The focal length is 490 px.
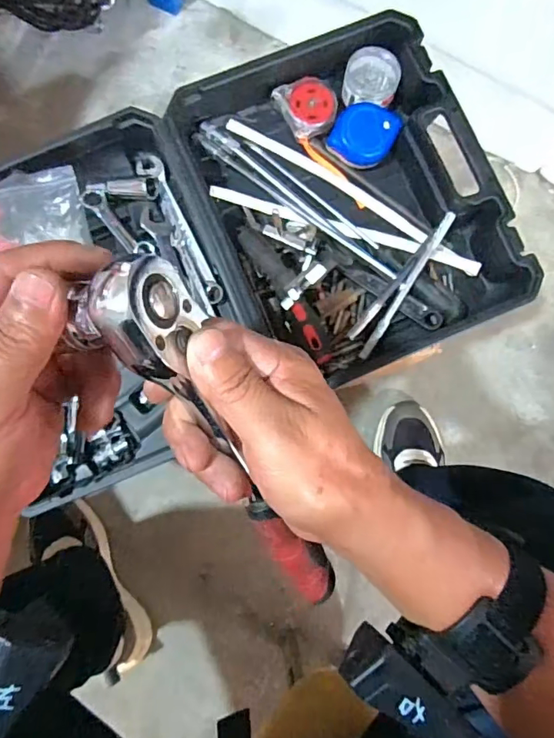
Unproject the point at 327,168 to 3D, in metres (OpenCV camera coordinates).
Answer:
(0.057, -0.229, 0.557)

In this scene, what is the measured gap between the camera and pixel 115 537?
0.722 metres

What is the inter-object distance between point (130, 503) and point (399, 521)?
593 mm

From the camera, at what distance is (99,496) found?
0.725m

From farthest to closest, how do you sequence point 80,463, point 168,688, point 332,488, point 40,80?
point 40,80
point 168,688
point 80,463
point 332,488

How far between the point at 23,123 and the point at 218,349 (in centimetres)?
81.4

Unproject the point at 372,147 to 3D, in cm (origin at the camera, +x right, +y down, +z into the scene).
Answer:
(10.1, -23.6, 52.1)

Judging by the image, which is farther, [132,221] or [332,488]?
[132,221]

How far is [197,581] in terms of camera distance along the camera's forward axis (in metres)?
0.730

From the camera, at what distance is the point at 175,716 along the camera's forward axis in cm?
69.6

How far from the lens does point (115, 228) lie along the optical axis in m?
0.532

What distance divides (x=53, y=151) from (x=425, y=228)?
39.9 cm

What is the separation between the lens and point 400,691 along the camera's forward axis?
0.234m

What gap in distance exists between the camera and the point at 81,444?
50.8 cm

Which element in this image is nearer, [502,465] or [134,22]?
[502,465]

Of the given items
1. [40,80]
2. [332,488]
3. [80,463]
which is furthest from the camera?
[40,80]

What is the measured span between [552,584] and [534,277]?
335 mm

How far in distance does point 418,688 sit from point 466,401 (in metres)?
0.587

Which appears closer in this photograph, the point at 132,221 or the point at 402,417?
the point at 132,221

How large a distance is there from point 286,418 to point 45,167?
446 millimetres

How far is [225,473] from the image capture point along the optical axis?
0.235 meters

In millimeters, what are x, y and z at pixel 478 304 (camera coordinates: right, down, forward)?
(223, -71, 541)

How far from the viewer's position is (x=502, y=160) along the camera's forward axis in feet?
2.639
